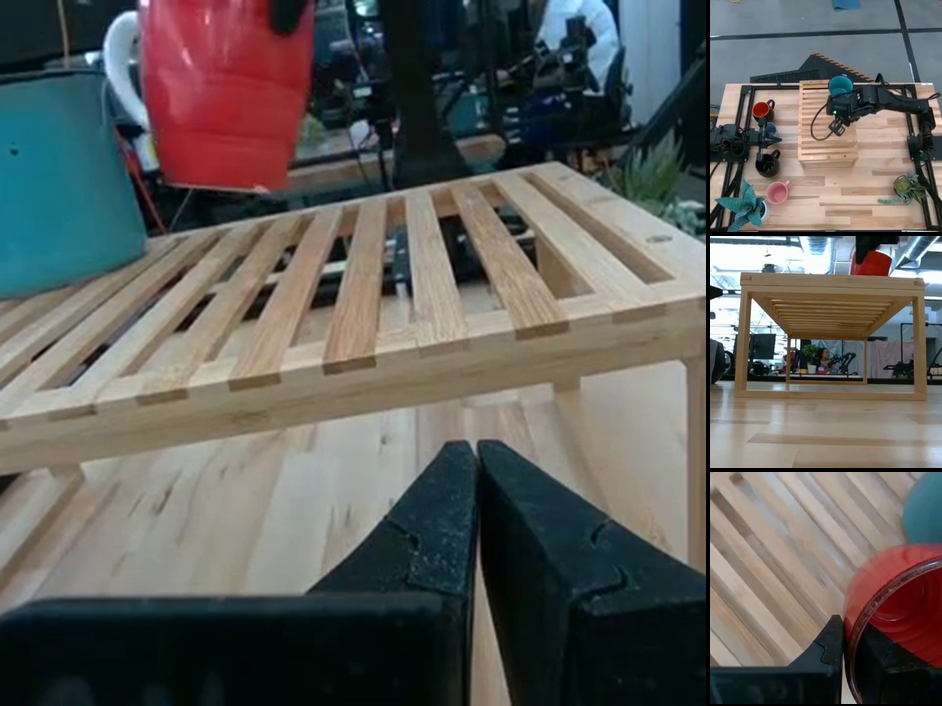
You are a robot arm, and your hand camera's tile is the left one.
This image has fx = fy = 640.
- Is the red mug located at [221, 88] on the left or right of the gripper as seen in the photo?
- Left
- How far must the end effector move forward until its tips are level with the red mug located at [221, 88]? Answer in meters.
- 0.234 meters
